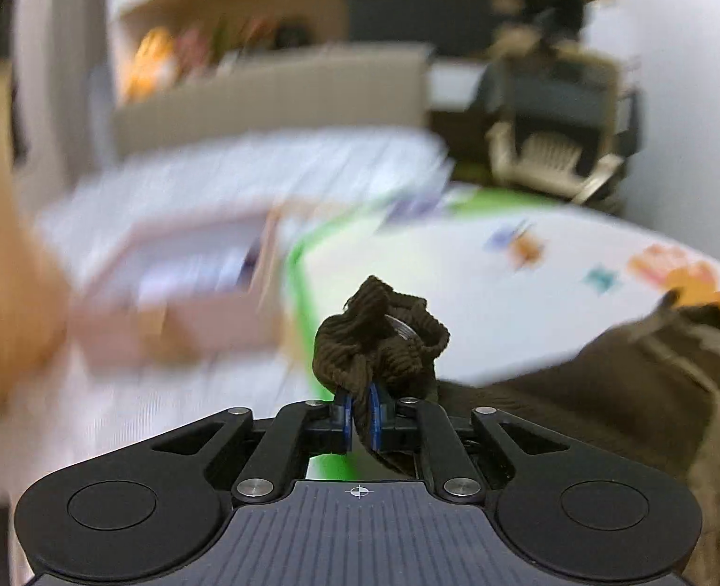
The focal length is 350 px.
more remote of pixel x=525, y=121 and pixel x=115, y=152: Pixel x=115, y=152
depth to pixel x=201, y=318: 23.3 cm
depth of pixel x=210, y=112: 115.5 cm
